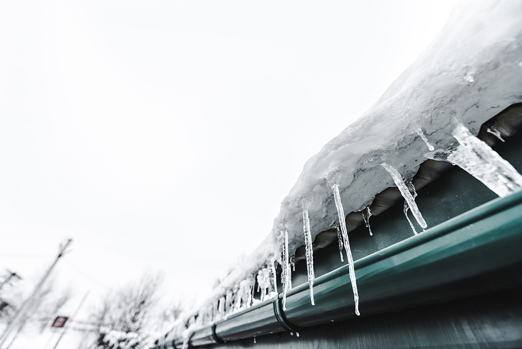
Comparing how far the gutter bracket at 282,317 and the icicle at 346,244 are from the camera, the nearer is the icicle.
In the real scene, the gutter bracket at 282,317 and the icicle at 346,244 are separated by 345 mm, point to point.
From where the picture was taken, the spot at 335,150 is about 581 mm away.
A string stretched from the spot at 335,150 to the spot at 332,168 would measure 38 mm.
In the depth comparison of the spot at 332,168 and the spot at 500,36, the closer one is the spot at 500,36.
